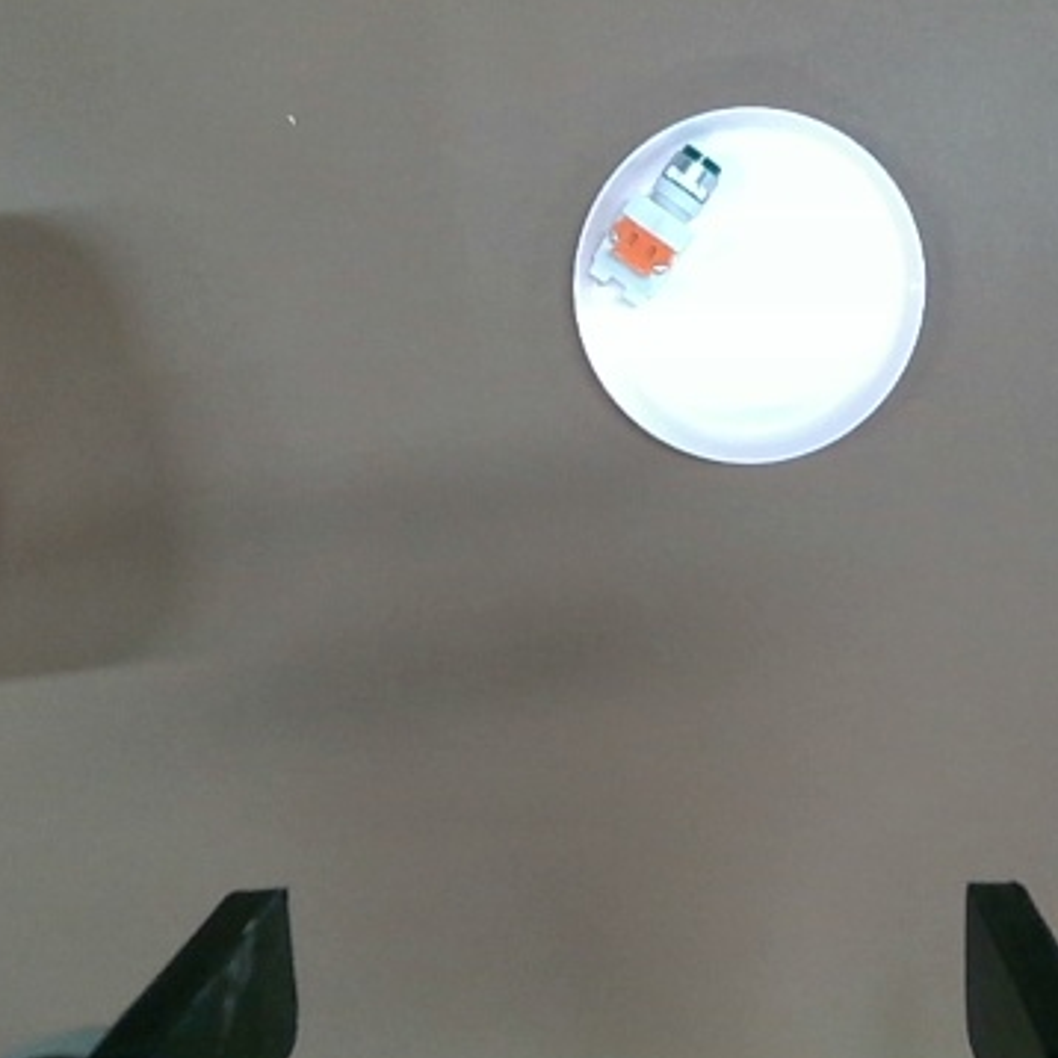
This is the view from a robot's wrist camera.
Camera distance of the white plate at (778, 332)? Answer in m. 0.613
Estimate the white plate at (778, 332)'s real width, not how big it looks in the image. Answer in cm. 18.3
